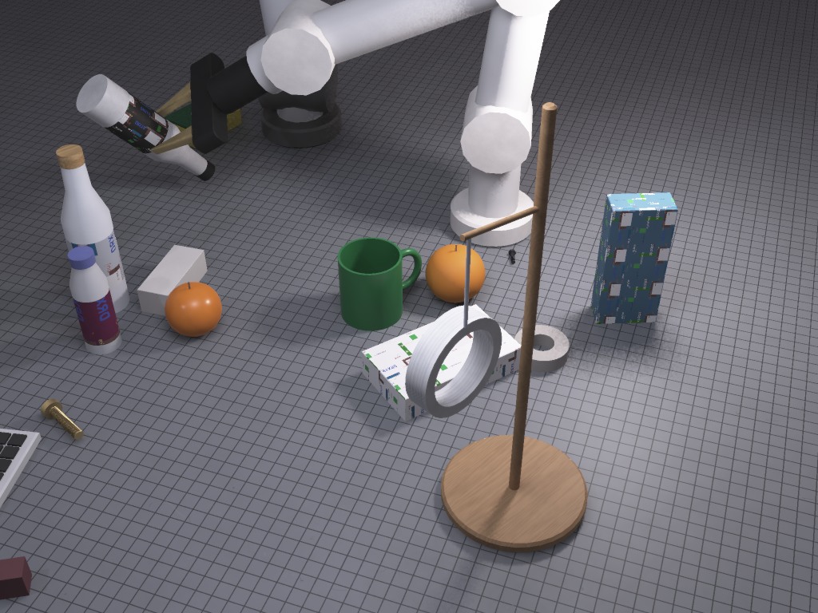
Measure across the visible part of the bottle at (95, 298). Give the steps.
Physical size ~ 4.3 cm
Opposite edges: (74, 304), (110, 295)
Size in the image = sqrt((110 - 74)**2 + (304 - 295)**2) = 37 px
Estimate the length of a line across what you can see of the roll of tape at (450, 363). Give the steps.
Physical size ~ 9.6 cm
Opposite edges: (421, 408), (484, 314)
Size in the image = sqrt((484 - 421)**2 + (408 - 314)**2) = 113 px
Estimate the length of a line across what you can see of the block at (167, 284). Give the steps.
Physical size ~ 11.4 cm
Opposite edges: (146, 311), (198, 249)
Size in the image = sqrt((198 - 146)**2 + (311 - 249)**2) = 81 px
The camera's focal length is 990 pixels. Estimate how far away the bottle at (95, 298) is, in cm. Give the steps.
Distance from the camera = focal length * physical size / size in the image = 990 * 4.3 / 37 = 115.1 cm
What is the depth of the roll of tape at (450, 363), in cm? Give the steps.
Distance from the camera = focal length * physical size / size in the image = 990 * 9.6 / 113 = 84.1 cm
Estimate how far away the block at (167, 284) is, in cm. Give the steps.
Distance from the camera = focal length * physical size / size in the image = 990 * 11.4 / 81 = 139.3 cm
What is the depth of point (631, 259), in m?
1.222
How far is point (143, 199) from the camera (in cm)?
152.3
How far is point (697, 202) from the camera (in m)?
1.511
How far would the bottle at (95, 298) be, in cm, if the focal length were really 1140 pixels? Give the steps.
Distance from the camera = focal length * physical size / size in the image = 1140 * 4.3 / 37 = 132.5 cm
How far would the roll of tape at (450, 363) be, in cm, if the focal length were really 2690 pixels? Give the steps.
Distance from the camera = focal length * physical size / size in the image = 2690 * 9.6 / 113 = 228.5 cm
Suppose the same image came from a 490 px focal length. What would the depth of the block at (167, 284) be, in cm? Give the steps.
Distance from the camera = focal length * physical size / size in the image = 490 * 11.4 / 81 = 69.0 cm
